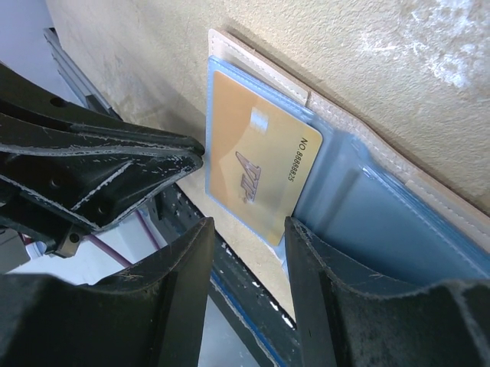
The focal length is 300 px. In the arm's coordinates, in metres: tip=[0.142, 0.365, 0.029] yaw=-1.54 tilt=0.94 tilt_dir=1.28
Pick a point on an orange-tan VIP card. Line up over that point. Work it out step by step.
Orange-tan VIP card: pixel (264, 149)
Spot straight below the gripper: (264, 216)
Error right in the picture ≈ 0.002 m
Error up in the picture ≈ 0.041 m
Picture right, in the arm's axes = (cos(yaw), sin(yaw)) = (cos(-1.54), sin(-1.54)) = (0.031, -1.000)
Picture up, in the arm's axes = (-sin(yaw), cos(yaw)) = (1.000, 0.031)
Move = error right * picture right + error up * picture up = 0.002 * (0.031, -1.000) + 0.041 * (1.000, 0.031) = (0.041, -0.001) m
Goal = tip + move = (0.142, 0.365) + (0.041, -0.001) = (0.183, 0.364) m
Distance to move = sqrt(0.041^2 + (-0.001)^2) = 0.041 m
Lined up already (within 0.02 m)? 0.041 >= 0.02, so no
